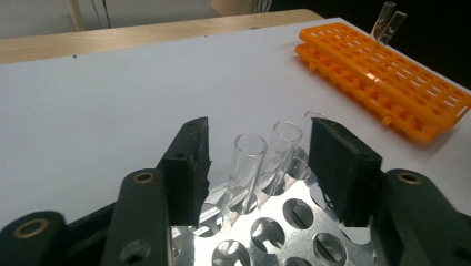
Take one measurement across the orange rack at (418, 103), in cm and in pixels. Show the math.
Real size ≈ 23.7 cm
Edge pixels: (300, 34), (454, 125)
Size in the image = √((454 - 300)² + (125 - 34)²) = 179 px
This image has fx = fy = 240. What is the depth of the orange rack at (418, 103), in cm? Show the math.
Depth = focal length · real size / size in the image = 240 · 23.7 / 179 = 31.8 cm
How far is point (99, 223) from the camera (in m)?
0.07
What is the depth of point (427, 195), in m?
0.06
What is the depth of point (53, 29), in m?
1.56
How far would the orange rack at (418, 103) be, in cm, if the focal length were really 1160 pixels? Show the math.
Depth = focal length · real size / size in the image = 1160 · 23.7 / 179 = 153.6 cm
